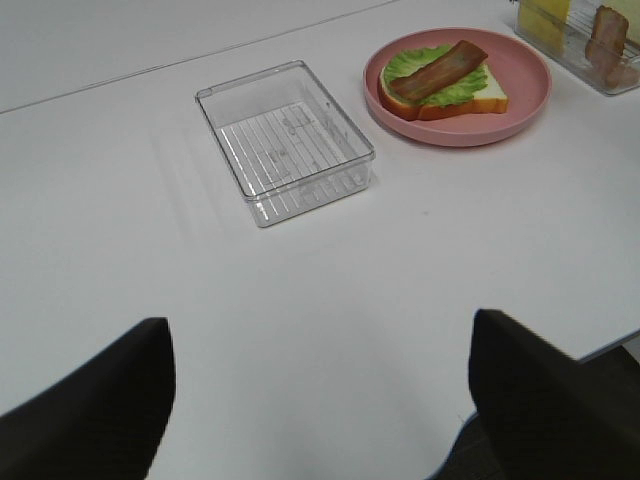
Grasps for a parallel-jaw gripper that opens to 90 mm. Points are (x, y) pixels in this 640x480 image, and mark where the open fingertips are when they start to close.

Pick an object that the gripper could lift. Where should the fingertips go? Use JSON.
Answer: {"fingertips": [[321, 137], [360, 125]]}

